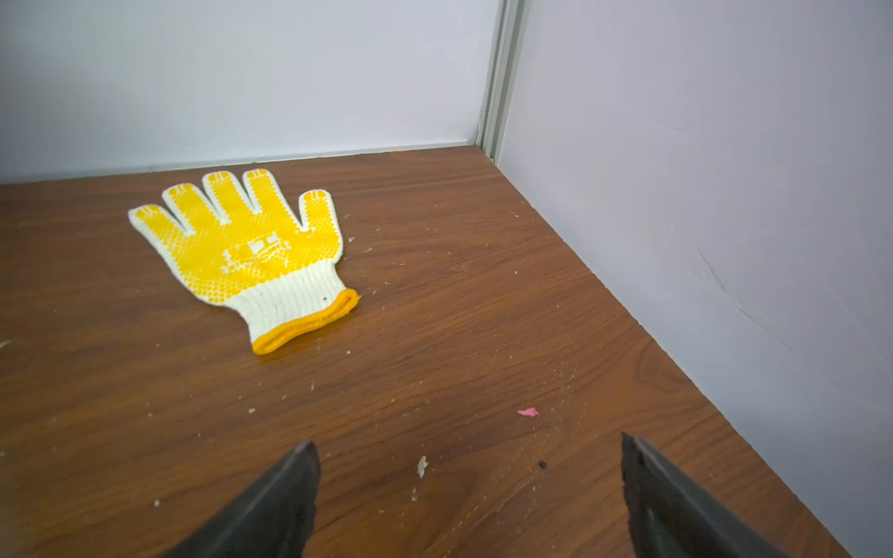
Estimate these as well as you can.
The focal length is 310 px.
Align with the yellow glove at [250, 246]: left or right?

left

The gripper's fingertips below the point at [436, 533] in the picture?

no

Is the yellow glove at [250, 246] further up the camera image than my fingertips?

yes

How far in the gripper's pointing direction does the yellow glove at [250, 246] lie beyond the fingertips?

about 19.7cm

